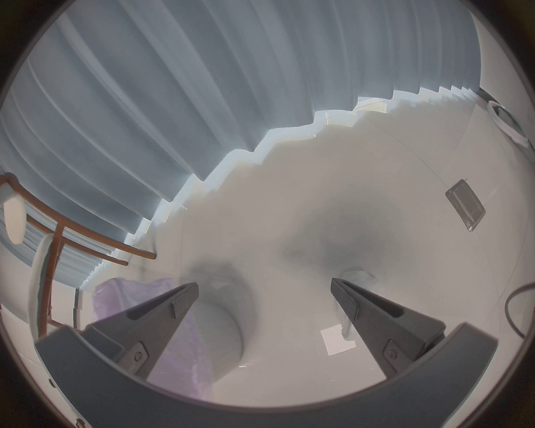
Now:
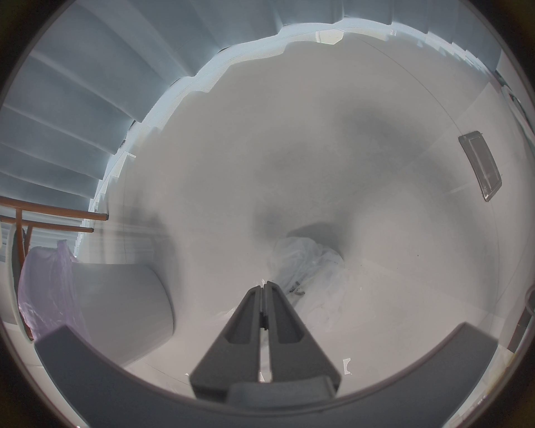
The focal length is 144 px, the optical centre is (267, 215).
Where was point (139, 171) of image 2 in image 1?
[201, 223]
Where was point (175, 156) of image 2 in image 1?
[244, 217]
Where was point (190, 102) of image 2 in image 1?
[250, 174]
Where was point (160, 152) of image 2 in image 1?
[227, 211]
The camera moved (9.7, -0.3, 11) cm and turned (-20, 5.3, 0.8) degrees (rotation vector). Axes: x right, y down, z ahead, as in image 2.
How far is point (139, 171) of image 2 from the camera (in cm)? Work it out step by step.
Match in image 1: (201, 223)
Lens distortion: too large to triangulate
Depth ≈ 31.7 cm
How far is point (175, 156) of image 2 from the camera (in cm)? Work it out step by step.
Match in image 1: (244, 217)
Lens distortion: too large to triangulate
Depth ≈ 26.6 cm
